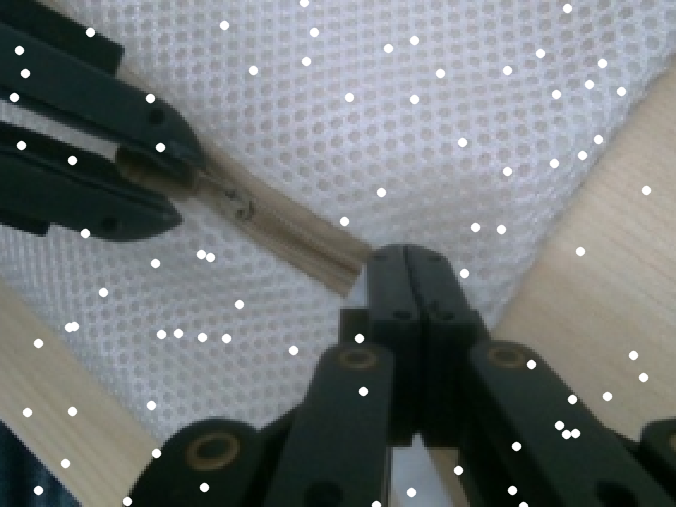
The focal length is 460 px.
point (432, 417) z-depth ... 0.07m
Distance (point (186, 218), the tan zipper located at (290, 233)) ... 0.03m
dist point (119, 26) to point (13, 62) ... 0.07m
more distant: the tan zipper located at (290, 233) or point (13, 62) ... the tan zipper located at (290, 233)
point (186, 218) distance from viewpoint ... 0.12m
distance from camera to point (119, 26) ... 0.13m
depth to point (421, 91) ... 0.11m
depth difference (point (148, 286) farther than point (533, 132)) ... 0.02m
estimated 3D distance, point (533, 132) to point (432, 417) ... 0.07m
